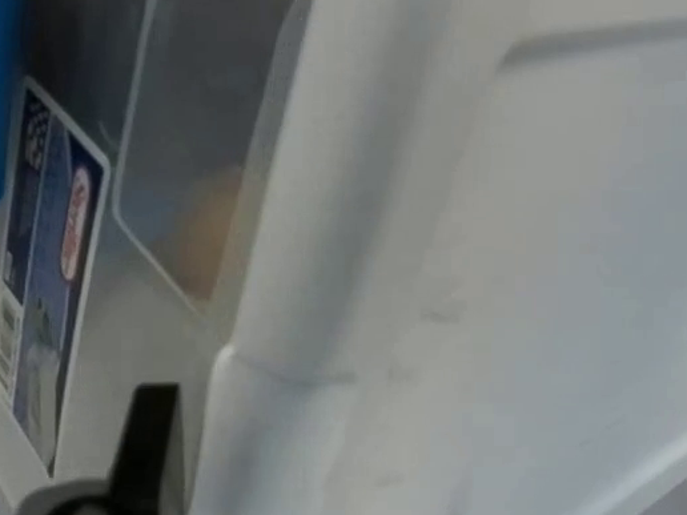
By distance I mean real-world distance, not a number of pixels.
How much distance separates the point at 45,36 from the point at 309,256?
3.98 inches

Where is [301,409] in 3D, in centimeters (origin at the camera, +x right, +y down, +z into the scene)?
(-0.6, 2.3, 14.7)

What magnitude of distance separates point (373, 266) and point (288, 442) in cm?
3.2

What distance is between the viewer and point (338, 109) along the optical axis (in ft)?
0.423

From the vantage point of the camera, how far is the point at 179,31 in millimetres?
164

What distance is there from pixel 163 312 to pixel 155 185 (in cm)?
2.3

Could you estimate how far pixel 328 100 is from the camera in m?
0.129

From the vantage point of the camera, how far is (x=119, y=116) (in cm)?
18.2

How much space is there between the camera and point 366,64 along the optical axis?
126mm

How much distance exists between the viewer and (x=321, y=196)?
0.439ft

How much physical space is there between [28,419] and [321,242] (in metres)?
0.136

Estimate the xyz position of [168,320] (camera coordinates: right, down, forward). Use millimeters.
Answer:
(-32, 12, 178)

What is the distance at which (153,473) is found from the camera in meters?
0.125

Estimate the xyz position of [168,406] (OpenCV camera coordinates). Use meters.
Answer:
(-0.026, 0.022, 0.142)

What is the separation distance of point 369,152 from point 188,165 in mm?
47

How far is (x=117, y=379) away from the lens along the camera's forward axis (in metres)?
0.195

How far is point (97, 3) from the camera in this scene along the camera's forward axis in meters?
0.185
